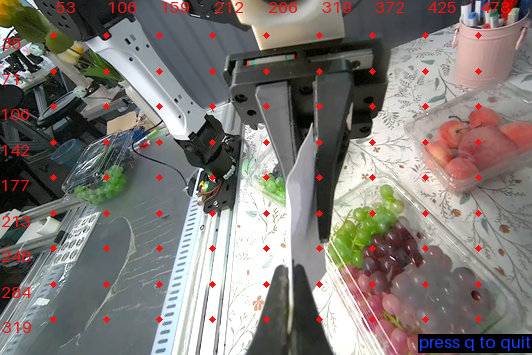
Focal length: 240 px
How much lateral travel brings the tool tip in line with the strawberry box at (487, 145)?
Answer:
right by 10.4 inches
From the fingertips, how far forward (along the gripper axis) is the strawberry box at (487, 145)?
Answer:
8.9 inches
